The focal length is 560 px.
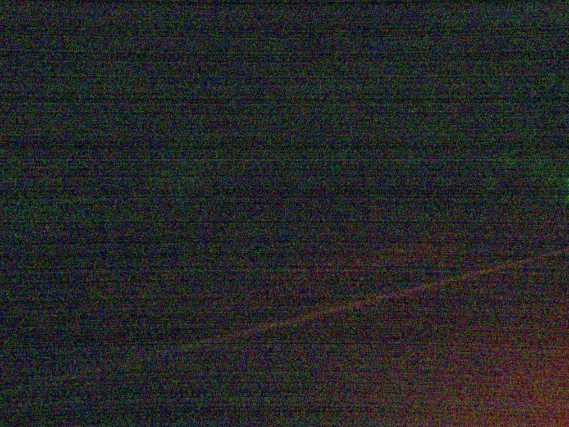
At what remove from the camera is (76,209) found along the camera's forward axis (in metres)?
6.98

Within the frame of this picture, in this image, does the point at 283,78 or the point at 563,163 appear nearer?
the point at 283,78

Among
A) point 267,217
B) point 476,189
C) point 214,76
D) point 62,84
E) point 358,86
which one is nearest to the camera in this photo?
point 62,84

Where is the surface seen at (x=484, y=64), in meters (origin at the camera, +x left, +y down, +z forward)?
(-5.40, -3.88, 14.83)

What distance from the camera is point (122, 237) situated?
7654mm

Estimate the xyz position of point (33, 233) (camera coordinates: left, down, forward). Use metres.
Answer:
(2.98, 0.23, 6.65)

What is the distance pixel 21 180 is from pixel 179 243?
206cm

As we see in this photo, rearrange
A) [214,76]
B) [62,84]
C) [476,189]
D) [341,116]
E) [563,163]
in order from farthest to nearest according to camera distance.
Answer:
[563,163]
[476,189]
[341,116]
[214,76]
[62,84]

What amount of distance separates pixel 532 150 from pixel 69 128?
1397 cm

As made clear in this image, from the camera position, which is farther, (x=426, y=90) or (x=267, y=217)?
(x=426, y=90)

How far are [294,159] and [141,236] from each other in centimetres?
402

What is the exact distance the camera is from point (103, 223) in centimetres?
745

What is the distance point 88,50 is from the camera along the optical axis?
24.1 feet

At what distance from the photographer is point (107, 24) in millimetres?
7615

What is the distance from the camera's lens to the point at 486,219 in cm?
1068

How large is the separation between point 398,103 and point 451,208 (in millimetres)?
4378

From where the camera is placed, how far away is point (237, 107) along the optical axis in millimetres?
9845

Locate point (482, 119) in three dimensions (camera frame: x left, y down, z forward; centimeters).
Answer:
(-548, -249, 1531)

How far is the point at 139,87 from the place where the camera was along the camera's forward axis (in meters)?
8.00

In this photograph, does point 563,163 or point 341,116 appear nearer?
point 341,116

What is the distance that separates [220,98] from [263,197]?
6.39ft

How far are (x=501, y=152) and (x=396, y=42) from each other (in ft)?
13.7

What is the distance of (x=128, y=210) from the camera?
7.48 m
